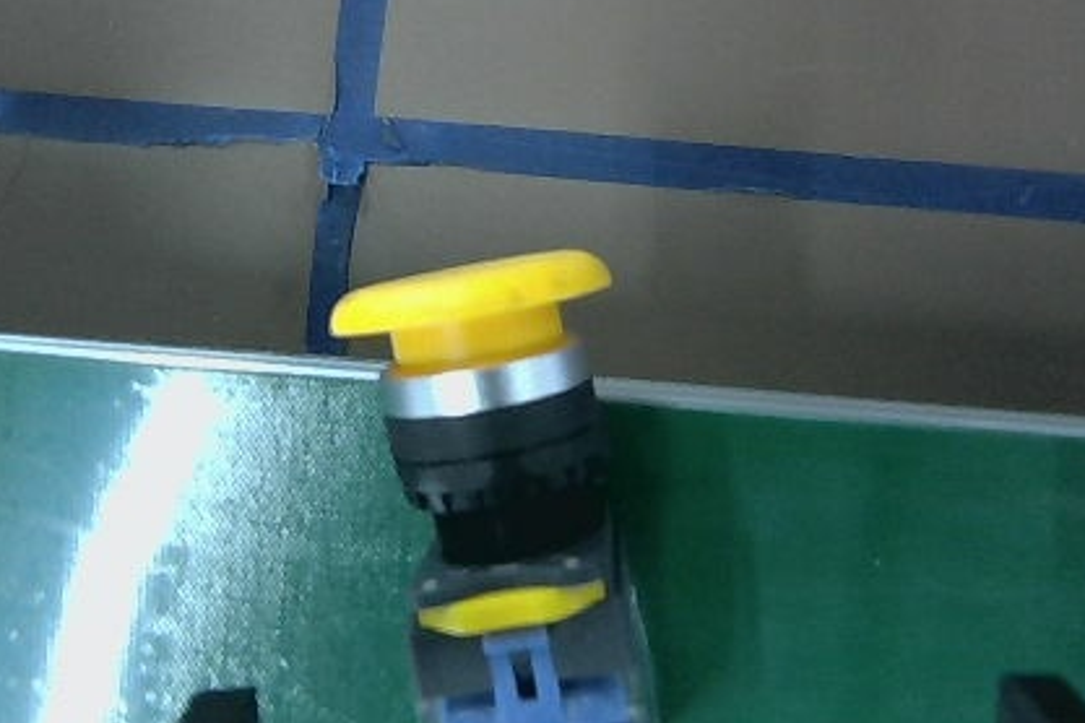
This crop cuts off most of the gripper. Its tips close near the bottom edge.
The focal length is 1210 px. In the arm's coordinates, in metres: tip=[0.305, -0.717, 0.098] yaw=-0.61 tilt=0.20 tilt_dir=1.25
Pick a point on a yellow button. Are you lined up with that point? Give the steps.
Yellow button: at (487, 505)
Spot straight below the gripper: (619, 681)
Offset right in the picture ≈ -0.018 m
Offset up in the picture ≈ 0.025 m
Picture right, in the arm's axes = (cos(yaw), sin(yaw)) = (cos(-0.61), sin(-0.61)) = (0.820, -0.573)
Picture up, in the arm's axes = (-sin(yaw), cos(yaw)) = (0.573, 0.820)
Move = offset right × picture right + offset up × picture up = -0.018 × (0.820, -0.573) + 0.025 × (0.573, 0.820) = (0.000, 0.031) m
New position = tip + move = (0.305, -0.717) + (0.000, 0.031) = (0.305, -0.686) m
Distance to move = √(0.000² + 0.031²) = 0.031 m
Lined up (within 0.02 m)? 0.031 ≥ 0.02, so no
